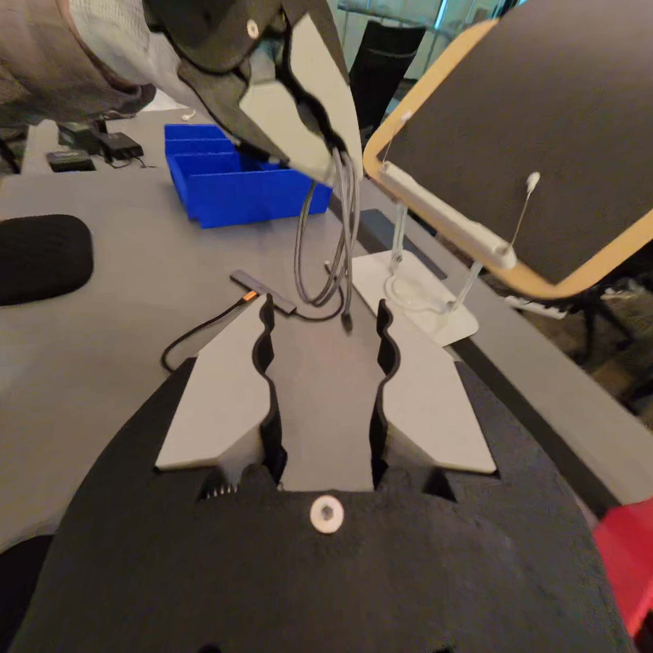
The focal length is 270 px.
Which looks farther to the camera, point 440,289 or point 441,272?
point 441,272

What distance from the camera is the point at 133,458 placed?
0.062 m

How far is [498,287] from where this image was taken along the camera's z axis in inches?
70.01

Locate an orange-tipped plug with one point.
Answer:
(250, 296)

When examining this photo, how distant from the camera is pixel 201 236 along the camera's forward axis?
49.8cm

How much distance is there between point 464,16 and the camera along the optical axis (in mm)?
4561

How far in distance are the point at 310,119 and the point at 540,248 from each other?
257 millimetres

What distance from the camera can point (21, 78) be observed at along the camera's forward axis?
203 mm

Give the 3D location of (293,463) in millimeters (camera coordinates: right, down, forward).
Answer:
(-35, 147, 294)

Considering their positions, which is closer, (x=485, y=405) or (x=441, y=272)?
(x=485, y=405)

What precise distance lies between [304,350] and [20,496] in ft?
0.990

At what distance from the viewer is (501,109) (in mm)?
326

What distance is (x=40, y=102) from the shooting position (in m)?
0.222

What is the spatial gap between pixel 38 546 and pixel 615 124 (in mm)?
638

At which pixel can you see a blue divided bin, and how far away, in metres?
(240, 190), 0.479 metres

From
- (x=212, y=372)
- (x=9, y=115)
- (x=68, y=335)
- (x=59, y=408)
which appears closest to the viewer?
(x=212, y=372)

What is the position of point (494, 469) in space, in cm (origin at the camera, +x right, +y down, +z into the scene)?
(3.7, 3.2, 6.1)

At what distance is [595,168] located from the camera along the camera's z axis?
10.77 inches

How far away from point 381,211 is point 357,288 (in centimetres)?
29.2
